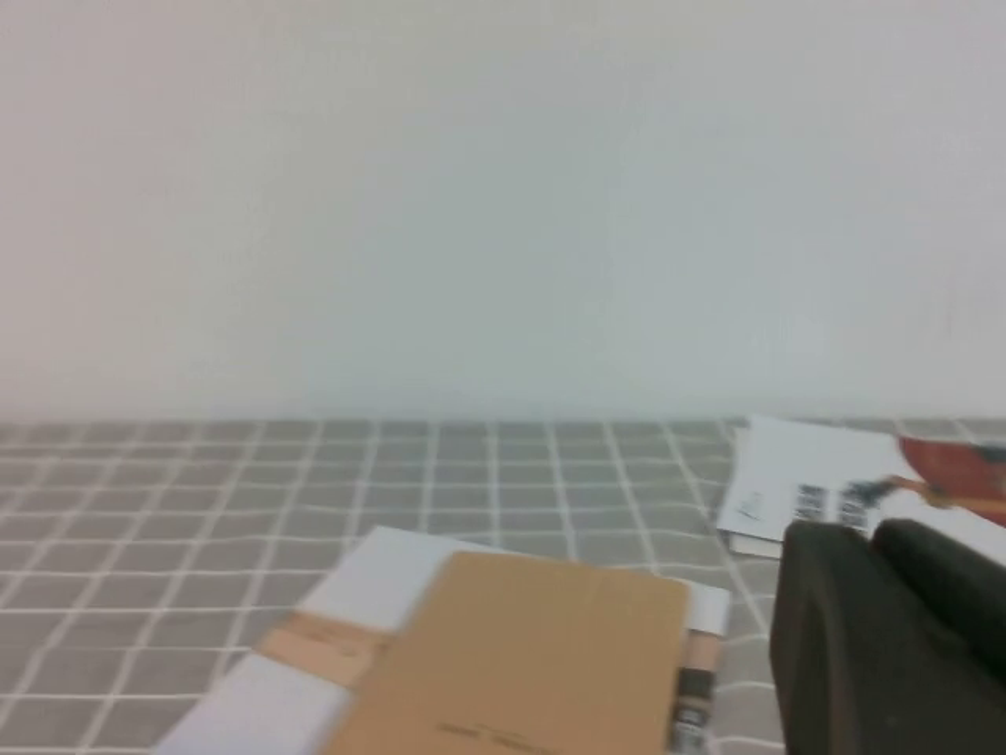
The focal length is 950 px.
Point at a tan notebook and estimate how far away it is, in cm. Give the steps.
Pixel: (528, 656)
Endpoints: (385, 654), (679, 654)
Apparent span = 679 − 385 = 294 px
Real span ≈ 14.8 cm
Depth = focal length × real span / apparent span = 950 × 14.8 / 294 = 47.8 cm
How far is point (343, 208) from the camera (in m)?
0.728
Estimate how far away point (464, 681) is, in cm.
45.9
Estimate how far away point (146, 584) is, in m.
0.575
